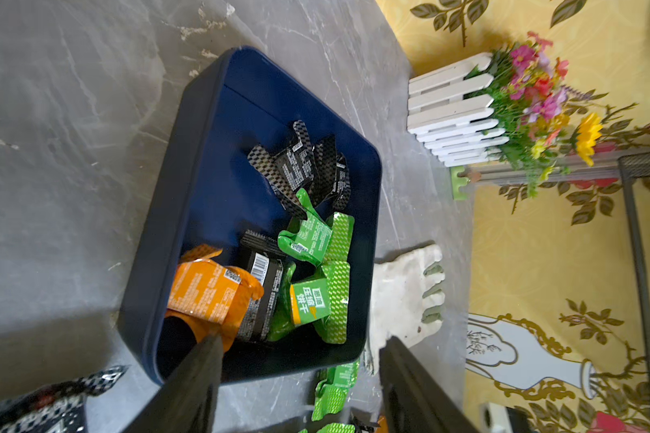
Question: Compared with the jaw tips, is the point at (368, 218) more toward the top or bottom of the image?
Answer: top

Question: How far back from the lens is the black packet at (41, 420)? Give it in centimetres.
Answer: 12.4

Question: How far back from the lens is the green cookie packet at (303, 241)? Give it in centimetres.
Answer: 24.6

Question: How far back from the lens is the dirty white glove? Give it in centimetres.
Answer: 40.6

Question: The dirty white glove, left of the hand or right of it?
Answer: right

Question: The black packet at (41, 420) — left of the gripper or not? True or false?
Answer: true

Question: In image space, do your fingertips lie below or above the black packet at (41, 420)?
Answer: above

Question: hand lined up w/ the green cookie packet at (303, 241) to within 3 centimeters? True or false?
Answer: false

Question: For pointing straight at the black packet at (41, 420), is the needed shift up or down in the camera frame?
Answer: down

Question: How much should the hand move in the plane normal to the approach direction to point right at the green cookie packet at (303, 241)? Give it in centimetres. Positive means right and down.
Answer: [0.7, 5.6]

